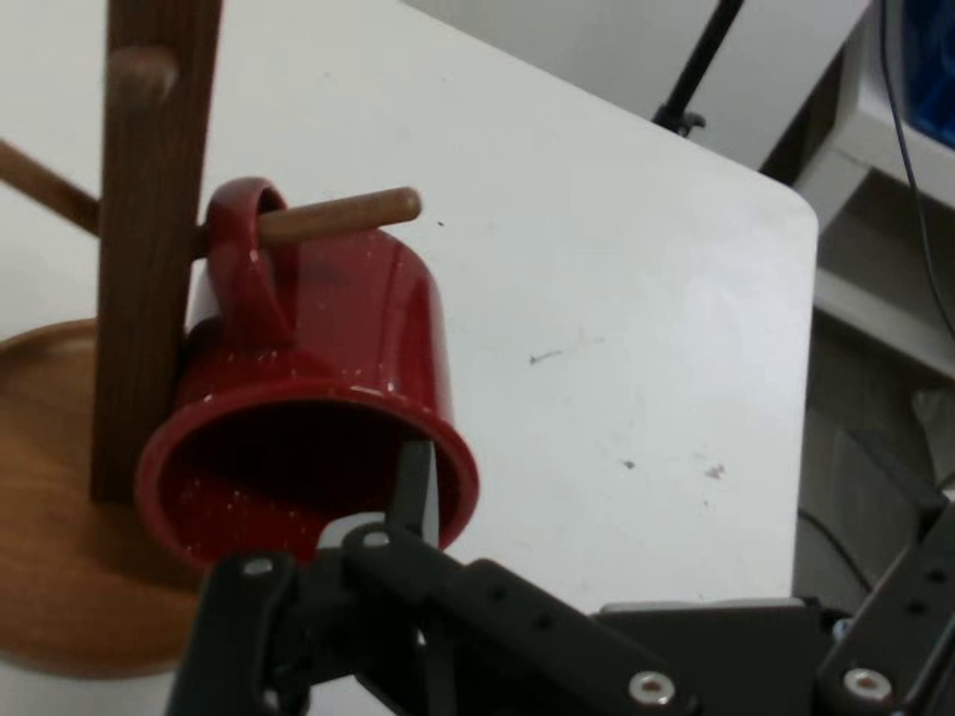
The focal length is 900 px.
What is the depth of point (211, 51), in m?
0.199
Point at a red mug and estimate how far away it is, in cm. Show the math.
Pixel: (317, 372)
Edges: (184, 360), (458, 434)
Size in the image = √((458 − 184)² + (434 − 360)²) = 284 px
True size ≈ 8.5 cm
Depth = focal length × true size / size in the image = 900 × 8.5 / 284 = 26.9 cm
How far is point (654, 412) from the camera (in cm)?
46.4
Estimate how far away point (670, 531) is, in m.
0.417
